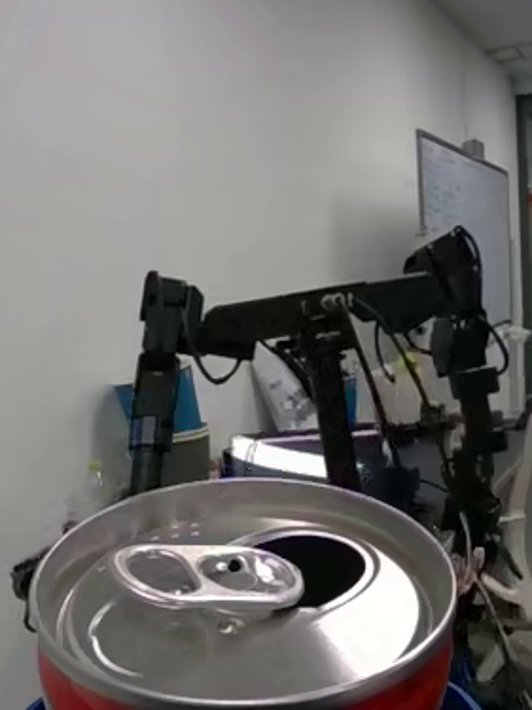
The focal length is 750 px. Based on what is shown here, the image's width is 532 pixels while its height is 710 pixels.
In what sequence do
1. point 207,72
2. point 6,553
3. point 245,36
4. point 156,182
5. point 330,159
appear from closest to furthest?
point 6,553 → point 156,182 → point 207,72 → point 245,36 → point 330,159

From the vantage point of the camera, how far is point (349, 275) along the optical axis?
10.268 ft

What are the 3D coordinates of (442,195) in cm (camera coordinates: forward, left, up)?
(338.1, -76.8, 68.6)

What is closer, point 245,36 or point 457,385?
point 457,385

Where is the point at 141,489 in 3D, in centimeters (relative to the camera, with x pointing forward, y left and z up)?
(65.2, 11.1, -12.0)

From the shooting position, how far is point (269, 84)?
2.603 meters

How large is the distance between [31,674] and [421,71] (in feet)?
11.748

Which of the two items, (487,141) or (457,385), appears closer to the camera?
(457,385)

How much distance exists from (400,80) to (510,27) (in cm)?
156.3

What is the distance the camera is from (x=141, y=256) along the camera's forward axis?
1.949 m

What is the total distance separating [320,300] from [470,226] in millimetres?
3326

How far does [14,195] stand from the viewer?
1590 mm

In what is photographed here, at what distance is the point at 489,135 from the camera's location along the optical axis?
538.3 centimetres

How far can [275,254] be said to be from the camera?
2.587 meters

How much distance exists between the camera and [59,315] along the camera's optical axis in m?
1.679

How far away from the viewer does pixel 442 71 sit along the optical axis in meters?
4.423

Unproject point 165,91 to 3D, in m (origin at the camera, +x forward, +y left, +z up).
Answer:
(2.086, 0.272, 0.702)

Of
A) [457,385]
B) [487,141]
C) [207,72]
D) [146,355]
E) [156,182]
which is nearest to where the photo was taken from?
[146,355]

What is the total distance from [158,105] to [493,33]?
362.8 centimetres

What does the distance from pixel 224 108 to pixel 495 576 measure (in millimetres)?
1577

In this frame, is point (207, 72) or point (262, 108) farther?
point (262, 108)

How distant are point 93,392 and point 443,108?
3376 mm

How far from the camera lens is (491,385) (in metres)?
0.769
